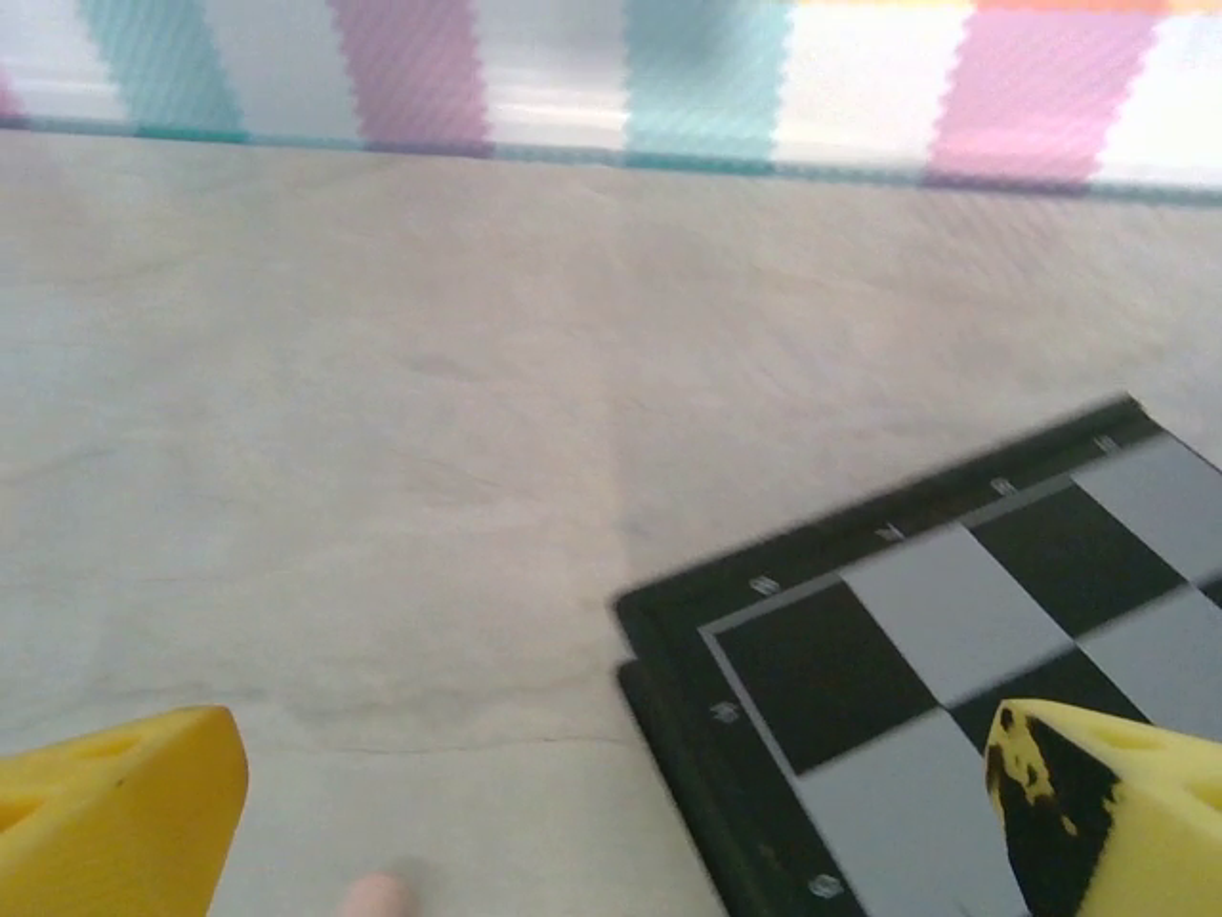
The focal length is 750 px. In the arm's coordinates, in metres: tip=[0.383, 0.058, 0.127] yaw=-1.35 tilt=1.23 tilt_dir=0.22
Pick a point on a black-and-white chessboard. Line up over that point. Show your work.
Black-and-white chessboard: pixel (833, 663)
Spot straight below the gripper: below the image
Gap right in the image ≈ 0.052 m
Gap up in the image ≈ 0.050 m
Image right, in the arm's axes = (cos(yaw), sin(yaw)) = (cos(-1.35), sin(-1.35)) = (0.219, -0.976)
Image up, in the arm's axes = (-sin(yaw), cos(yaw)) = (0.976, 0.219)
Move = gap right · image right + gap up · image up = 0.052 · (0.219, -0.976) + 0.050 · (0.976, 0.219) = (0.060, -0.040) m
Goal = tip + move = (0.383, 0.058) + (0.060, -0.040) = (0.443, 0.018) m
Length of the move = √(0.060² + (-0.040)²) = 0.072 m
Already lined up (within 0.02 m)? 0.072 ≥ 0.02, so no
